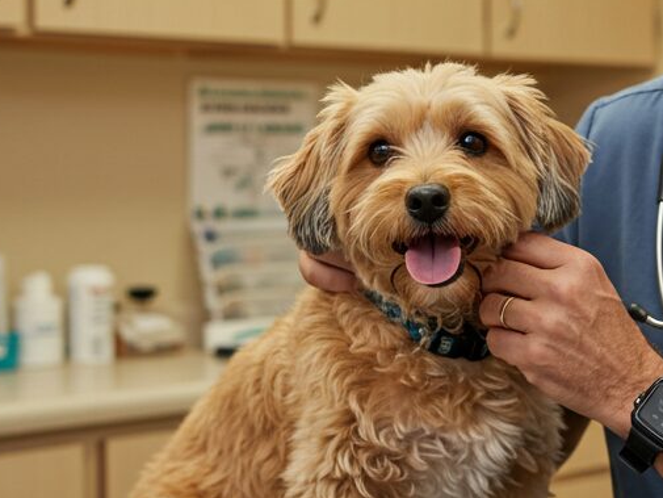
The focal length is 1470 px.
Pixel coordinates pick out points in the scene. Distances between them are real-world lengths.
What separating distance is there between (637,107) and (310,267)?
522 millimetres

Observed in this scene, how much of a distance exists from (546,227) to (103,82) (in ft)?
6.86

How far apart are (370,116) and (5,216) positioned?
1984mm

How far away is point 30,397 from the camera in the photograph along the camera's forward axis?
8.38 ft

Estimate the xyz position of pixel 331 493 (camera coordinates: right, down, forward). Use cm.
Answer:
(0, 20, 124)

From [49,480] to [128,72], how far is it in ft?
3.64

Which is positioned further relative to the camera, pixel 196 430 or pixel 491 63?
pixel 491 63

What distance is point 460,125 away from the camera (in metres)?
1.26

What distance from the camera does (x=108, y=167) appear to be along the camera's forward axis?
3.28 m

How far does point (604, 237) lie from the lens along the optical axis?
160 cm

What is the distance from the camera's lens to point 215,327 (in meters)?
3.18

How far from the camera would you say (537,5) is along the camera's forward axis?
342 cm

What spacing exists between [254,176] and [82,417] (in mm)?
1093

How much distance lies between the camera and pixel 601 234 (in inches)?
63.1

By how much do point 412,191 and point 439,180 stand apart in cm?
3

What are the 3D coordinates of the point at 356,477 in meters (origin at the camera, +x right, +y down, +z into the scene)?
(0.02, 0.19, 1.24)

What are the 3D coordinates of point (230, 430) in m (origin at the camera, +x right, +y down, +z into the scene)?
(-0.09, 0.17, 1.40)

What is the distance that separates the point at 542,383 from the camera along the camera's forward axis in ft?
4.07

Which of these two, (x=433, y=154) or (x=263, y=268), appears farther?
(x=263, y=268)

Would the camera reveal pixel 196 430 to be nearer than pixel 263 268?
Yes

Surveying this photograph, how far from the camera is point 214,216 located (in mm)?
3414
